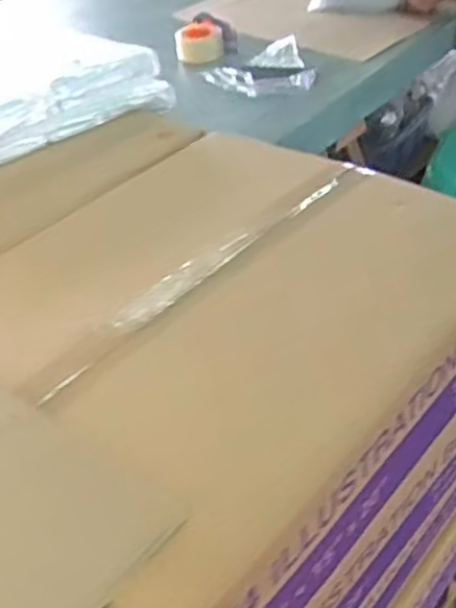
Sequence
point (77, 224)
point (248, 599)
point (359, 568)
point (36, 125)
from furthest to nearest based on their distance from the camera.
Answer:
point (36, 125)
point (77, 224)
point (359, 568)
point (248, 599)

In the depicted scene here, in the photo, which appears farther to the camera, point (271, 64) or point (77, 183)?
point (271, 64)

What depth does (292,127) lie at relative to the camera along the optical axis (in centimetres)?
155.3

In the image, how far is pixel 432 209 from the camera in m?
0.723

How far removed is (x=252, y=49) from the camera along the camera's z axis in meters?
2.177

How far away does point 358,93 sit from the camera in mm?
1606

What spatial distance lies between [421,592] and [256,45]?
1.695m

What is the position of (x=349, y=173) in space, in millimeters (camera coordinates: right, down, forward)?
(130, -140, 807)

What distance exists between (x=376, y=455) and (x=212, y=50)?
1.596 meters

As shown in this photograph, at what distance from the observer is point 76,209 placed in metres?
0.843

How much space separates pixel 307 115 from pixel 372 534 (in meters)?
1.126

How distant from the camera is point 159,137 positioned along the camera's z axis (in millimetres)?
954

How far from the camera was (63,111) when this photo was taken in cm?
93.7

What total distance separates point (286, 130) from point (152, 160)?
2.307 feet

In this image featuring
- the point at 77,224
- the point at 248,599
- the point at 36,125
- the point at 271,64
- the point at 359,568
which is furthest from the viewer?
the point at 271,64

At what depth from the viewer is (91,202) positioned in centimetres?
84.9

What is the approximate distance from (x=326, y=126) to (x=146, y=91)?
0.658 m

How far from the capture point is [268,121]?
1.661 m

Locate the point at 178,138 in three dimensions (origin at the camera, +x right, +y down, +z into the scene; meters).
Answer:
(-0.061, -0.208, 0.948)

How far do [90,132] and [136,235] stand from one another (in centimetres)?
25.8

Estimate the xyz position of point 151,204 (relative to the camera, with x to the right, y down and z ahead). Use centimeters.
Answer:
(-8.5, -11.0, 83.5)

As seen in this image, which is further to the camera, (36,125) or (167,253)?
(36,125)

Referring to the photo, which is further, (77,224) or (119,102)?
(119,102)
